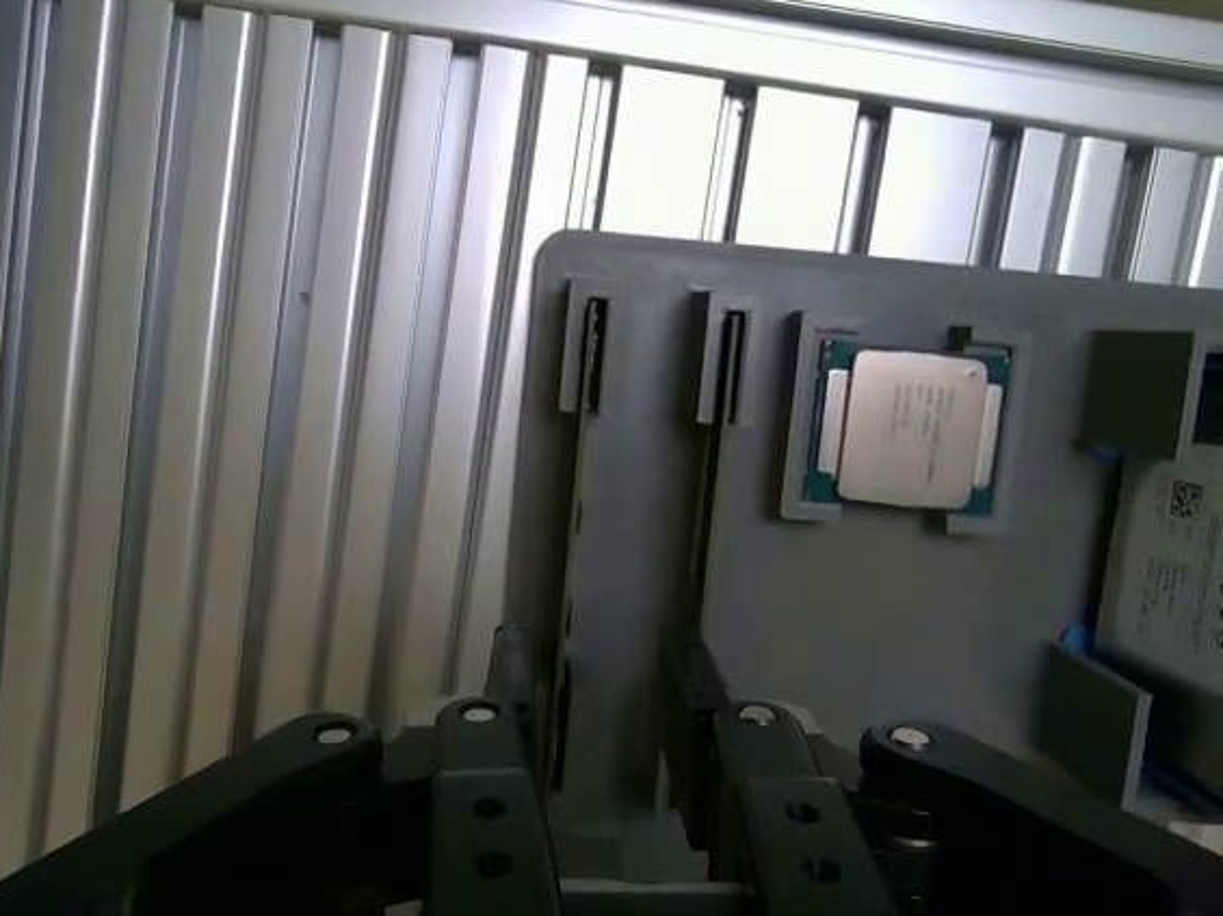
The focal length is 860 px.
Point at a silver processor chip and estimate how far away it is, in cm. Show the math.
Position in the image: (912, 423)
Opposite edges: (904, 504), (923, 354)
Size in pixels = √((923 - 904)² + (504 - 354)²) = 151 px
Physical size ≈ 4.1 cm
Distance = focal length · physical size / size in pixels = 860 · 4.1 / 151 = 23.4 cm
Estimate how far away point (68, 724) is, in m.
0.26
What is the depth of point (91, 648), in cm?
25.6
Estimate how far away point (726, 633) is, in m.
0.25
